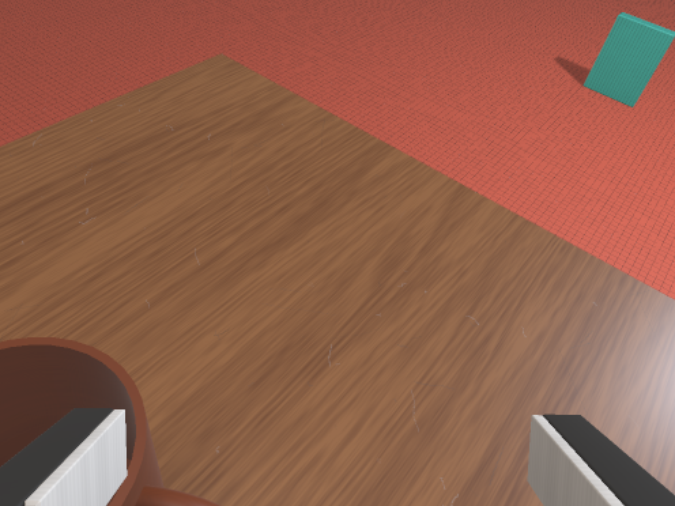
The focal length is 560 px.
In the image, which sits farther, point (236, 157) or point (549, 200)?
point (549, 200)

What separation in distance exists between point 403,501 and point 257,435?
0.071 metres

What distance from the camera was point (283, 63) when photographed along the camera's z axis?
2256 millimetres

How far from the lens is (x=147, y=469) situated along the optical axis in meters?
0.168

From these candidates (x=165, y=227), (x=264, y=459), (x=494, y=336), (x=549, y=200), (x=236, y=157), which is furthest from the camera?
(x=549, y=200)

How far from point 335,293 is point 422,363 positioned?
0.207 ft

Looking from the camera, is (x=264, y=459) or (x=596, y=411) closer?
(x=264, y=459)

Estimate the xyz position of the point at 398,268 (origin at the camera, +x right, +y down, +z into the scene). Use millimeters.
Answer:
(37, 10, 338)

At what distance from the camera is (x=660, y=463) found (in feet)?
0.891

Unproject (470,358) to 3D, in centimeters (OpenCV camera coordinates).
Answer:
(7.1, 5.7, 30.0)

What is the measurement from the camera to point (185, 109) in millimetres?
423

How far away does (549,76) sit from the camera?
2479 millimetres

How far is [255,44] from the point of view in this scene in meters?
2.333

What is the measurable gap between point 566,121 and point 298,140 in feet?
6.871

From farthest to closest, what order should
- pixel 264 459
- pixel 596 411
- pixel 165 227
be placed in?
pixel 165 227 → pixel 596 411 → pixel 264 459

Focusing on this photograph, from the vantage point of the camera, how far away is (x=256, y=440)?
25.3 cm

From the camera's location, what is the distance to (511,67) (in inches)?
98.21

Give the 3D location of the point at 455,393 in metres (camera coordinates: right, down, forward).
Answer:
(0.060, 0.072, 0.283)

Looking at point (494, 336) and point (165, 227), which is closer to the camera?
point (494, 336)

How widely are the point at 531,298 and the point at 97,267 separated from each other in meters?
0.251

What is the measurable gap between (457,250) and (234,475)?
0.193 meters

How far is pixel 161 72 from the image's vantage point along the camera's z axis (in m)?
2.089

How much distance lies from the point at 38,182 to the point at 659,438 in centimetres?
38.0
